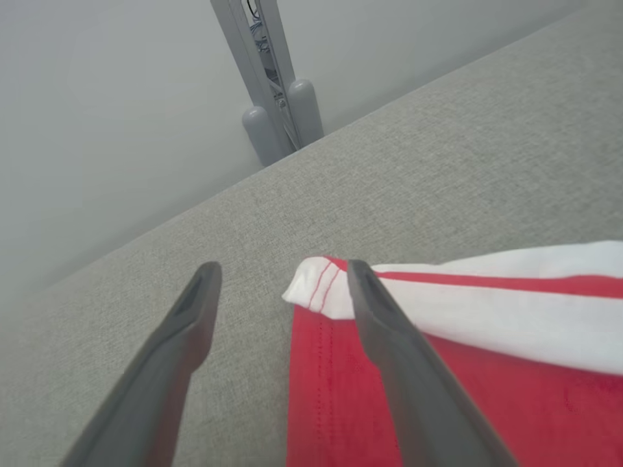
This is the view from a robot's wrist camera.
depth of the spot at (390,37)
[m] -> roughly 0.453 meters
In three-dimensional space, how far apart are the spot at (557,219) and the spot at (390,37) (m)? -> roughly 0.403 meters
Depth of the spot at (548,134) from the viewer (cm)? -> roughly 17.8 centimeters
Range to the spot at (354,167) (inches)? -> roughly 7.8 inches
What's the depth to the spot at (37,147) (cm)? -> roughly 35.4 centimeters
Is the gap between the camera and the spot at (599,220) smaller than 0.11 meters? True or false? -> false
